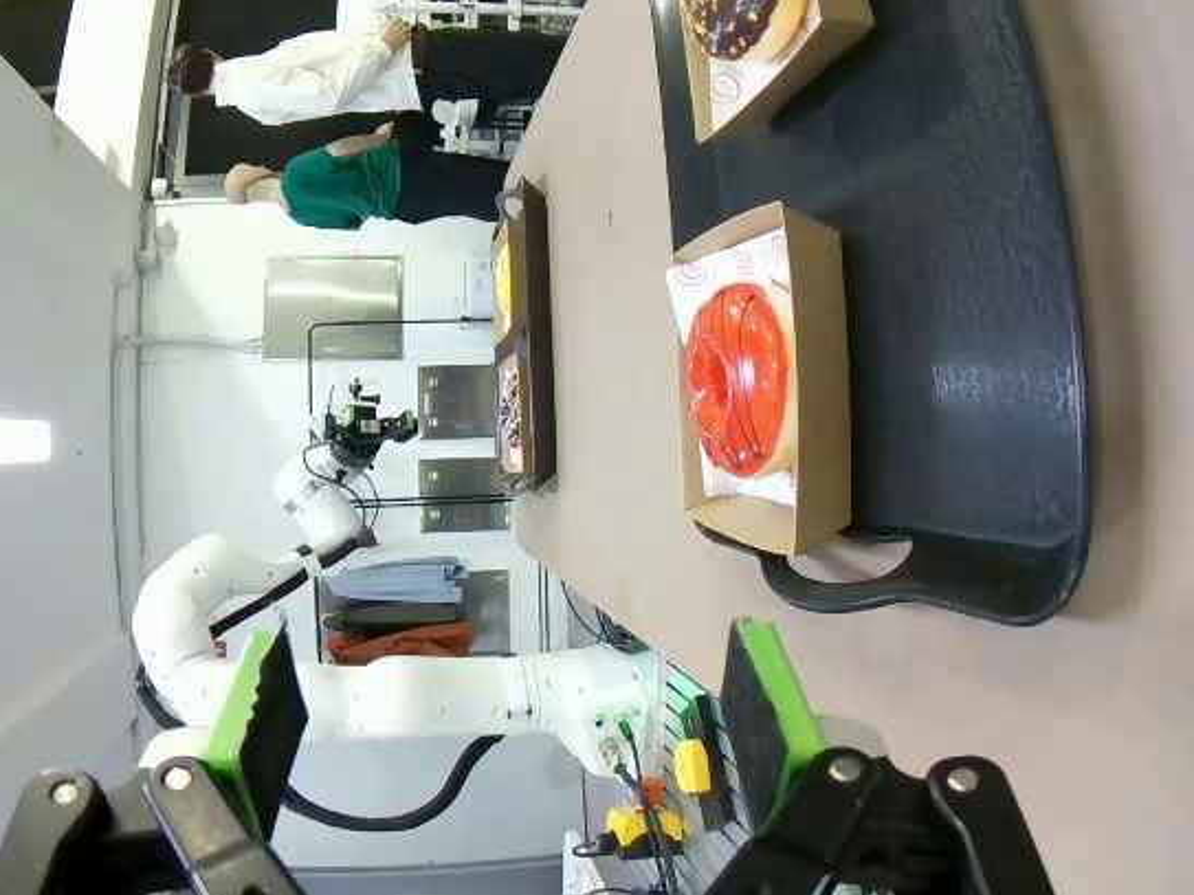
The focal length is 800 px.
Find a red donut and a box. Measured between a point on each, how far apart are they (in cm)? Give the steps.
Red donut: pixel (742, 341), depth ≈ 34.0 cm
Box: pixel (737, 95), depth ≈ 33.9 cm
Gap across the image ≈ 11.6 cm
Depth gap = 34.0 - 33.9 = 0.1 cm
Distance = sqrt(gap across the image^2 + depth gap^2) = sqrt(11.6^2 + 0.1^2) = 11.6 cm
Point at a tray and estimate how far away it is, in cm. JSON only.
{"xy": [918, 148], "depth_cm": 25.3}
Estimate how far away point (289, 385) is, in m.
4.216
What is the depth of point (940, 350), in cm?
25.2
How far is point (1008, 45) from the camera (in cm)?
19.7
